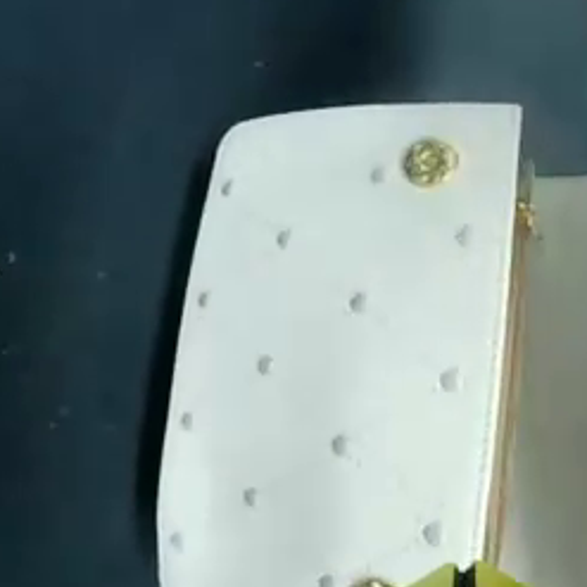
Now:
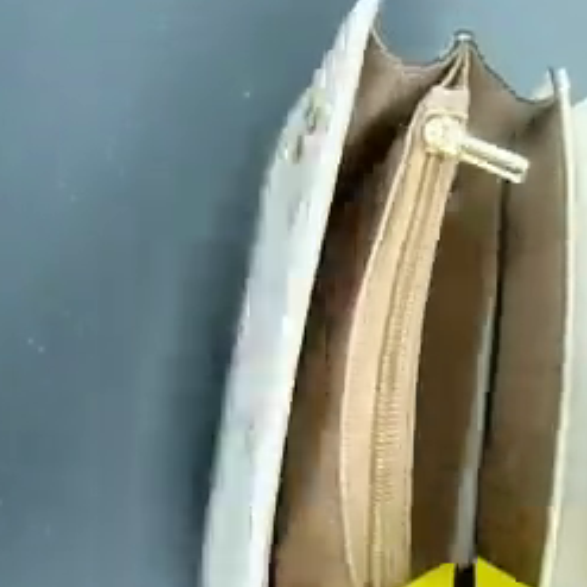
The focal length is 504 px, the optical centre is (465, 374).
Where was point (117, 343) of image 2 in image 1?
[170, 269]
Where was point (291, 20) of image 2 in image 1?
out of view
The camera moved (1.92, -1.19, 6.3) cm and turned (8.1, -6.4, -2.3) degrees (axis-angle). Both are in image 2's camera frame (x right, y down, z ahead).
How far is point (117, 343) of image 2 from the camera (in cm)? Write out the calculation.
Same point in image 1: (170, 269)
Lens distortion: too large to triangulate
Depth by eye ≈ 15.6 cm
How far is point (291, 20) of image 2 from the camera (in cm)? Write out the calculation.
Same point in image 1: out of view, so can't triangulate
Depth by eye ≈ 20.2 cm
